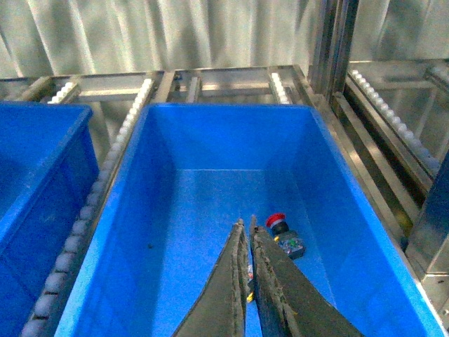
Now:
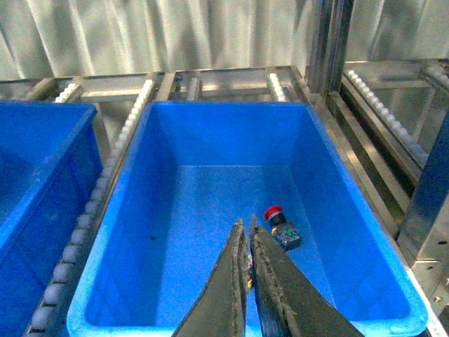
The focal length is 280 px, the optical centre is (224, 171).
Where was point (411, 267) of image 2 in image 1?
[421, 280]
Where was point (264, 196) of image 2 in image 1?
[266, 202]
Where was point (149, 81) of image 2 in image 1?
[148, 80]
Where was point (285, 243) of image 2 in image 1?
[288, 253]
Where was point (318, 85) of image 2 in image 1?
[322, 85]
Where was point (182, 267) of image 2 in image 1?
[179, 277]
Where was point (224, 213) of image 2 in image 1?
[224, 219]
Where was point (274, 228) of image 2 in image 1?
[276, 237]
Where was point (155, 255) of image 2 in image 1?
[152, 264]
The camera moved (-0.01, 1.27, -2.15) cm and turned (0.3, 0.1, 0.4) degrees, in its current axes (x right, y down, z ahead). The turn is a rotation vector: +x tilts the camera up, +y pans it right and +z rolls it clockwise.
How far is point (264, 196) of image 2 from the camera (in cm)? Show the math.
Match in image 1: (266, 202)
Lens distortion: small
Without the rotation = (266, 202) rotated by (-0.3, -0.1, -0.4) degrees = (266, 203)
Parallax in y = 203 − 196 = 7 px, too small to triangulate
Depth ≈ 61.1 cm
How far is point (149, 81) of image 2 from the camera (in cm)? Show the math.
Match in image 1: (148, 80)
Lens distortion: small
Without the rotation = (148, 80) rotated by (-0.3, -0.1, -0.4) degrees = (147, 82)
Parallax in x = 147 − 149 = -2 px, too small to triangulate
Depth ≈ 97.8 cm
